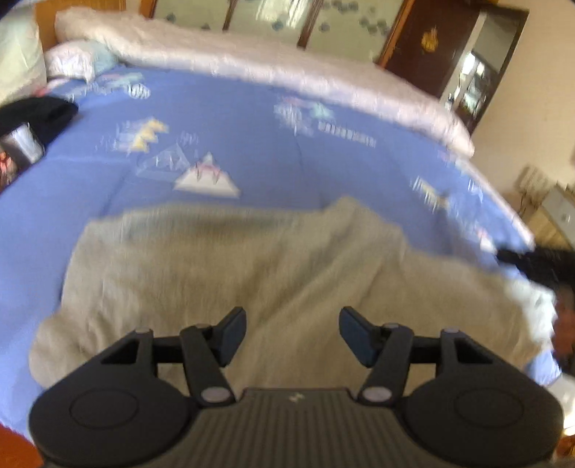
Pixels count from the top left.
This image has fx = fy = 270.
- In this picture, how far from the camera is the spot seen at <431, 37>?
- about 186 cm
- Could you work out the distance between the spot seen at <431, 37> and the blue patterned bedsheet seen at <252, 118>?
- about 260 cm
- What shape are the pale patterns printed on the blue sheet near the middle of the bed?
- Some of them look roughly triangular.
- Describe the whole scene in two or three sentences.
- A bed with a blue patterned sheet fills most of the view, and a rumpled beige-grey cloth is spread across the near part of it. A black gripper with two fingers reaches in from the bottom edge, and another dark device is partly visible at the right. Pale bedding lies along the far edge of the bed, with brown woodwork and a light wall behind it.
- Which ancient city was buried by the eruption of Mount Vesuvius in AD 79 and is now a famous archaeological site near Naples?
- Pompeii
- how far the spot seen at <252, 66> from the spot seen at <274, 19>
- about 144 cm
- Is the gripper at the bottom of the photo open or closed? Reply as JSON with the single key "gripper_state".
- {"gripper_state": "open"}
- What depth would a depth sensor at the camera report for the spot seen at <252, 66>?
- about 77 cm
